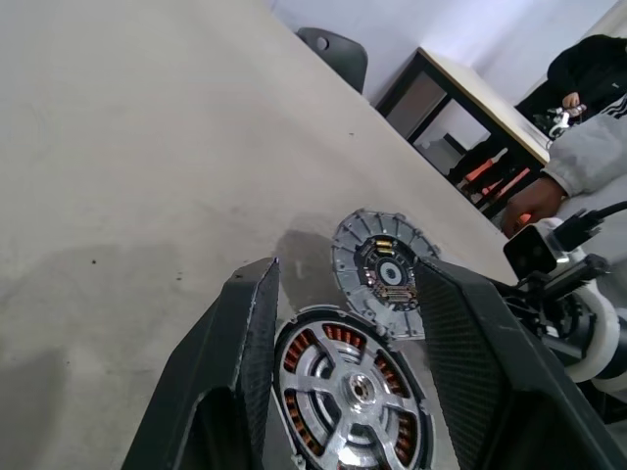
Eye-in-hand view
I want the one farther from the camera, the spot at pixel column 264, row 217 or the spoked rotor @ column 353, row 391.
The spot at pixel column 264, row 217 is further.

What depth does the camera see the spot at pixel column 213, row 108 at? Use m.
That's 0.331 m.

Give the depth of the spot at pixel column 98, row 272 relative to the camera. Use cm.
About 17.7 cm from the camera.

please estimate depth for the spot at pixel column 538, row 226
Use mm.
Approximately 293 mm.

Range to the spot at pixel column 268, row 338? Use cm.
Roughly 9.3 cm from the viewpoint.

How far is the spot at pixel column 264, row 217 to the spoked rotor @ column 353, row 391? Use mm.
They're about 139 mm apart.

